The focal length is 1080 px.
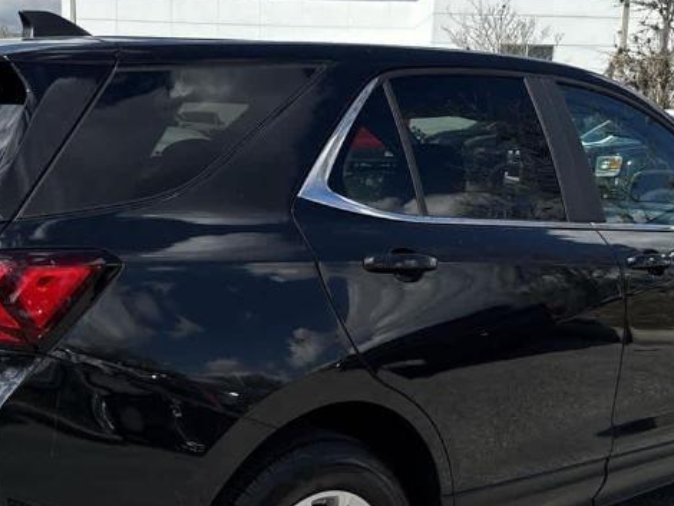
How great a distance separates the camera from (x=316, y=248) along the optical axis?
2.74 m

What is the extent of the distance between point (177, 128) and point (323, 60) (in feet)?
1.83

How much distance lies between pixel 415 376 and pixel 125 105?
1037 mm

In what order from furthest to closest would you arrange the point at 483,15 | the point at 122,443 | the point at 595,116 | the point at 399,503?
the point at 483,15 → the point at 595,116 → the point at 399,503 → the point at 122,443

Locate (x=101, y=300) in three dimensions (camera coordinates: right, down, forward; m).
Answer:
(-0.51, 0.10, 2.34)

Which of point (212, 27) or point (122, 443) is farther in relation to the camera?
point (212, 27)

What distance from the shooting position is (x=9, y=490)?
2214mm

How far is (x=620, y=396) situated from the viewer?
3.65 m

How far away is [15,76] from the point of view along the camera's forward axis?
255cm

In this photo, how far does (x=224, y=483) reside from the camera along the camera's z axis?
250cm

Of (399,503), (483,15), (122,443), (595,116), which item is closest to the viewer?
(122,443)

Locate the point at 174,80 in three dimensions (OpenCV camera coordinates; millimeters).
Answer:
(-402, -422, 2699)

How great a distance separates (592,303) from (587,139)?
2.02 feet

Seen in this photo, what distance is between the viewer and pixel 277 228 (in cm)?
270

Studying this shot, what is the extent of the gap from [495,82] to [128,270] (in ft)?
5.30

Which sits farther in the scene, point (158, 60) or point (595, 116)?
point (595, 116)

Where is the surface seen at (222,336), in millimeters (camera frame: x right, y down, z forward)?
(-263, 192, 2483)

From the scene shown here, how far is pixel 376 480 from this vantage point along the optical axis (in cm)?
286

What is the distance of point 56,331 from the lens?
2271 millimetres

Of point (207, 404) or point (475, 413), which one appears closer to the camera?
point (207, 404)

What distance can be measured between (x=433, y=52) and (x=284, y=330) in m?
1.21

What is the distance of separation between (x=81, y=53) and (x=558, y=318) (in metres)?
1.63

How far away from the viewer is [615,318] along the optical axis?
11.7 ft
